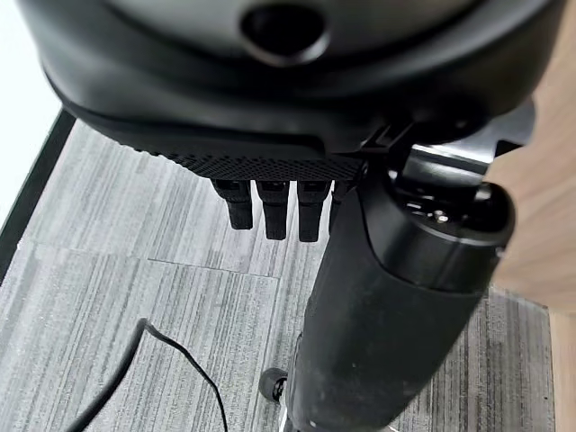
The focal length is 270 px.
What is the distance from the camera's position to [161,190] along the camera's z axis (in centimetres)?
66.6

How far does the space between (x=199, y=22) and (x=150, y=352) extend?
64.9 cm

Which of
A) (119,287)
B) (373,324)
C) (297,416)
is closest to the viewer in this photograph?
(373,324)

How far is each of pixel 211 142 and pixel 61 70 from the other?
27 mm

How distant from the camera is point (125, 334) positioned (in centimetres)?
56.0

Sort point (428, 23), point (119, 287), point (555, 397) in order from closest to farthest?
point (428, 23) < point (555, 397) < point (119, 287)

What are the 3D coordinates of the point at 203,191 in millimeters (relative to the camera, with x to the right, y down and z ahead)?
(-234, -85, 665)

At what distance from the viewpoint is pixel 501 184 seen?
0.899 feet

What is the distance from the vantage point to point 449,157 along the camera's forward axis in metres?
0.054

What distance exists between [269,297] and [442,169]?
1.784 feet

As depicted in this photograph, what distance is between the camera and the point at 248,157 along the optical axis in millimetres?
64

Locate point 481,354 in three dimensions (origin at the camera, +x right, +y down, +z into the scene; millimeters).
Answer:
(338, 238, 505)

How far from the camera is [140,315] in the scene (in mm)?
573

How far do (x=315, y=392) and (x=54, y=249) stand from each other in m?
0.787

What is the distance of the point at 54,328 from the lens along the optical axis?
565 millimetres

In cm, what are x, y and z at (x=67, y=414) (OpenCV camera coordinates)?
(-44.0, 35.7, 50.8)

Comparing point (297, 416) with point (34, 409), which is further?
point (34, 409)

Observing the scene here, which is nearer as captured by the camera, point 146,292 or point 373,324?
point 373,324

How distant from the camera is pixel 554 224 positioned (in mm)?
293

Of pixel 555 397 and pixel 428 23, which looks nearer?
pixel 428 23

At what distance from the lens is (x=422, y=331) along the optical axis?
6.0cm

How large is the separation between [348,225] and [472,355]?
593 mm

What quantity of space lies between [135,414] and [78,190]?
0.529m
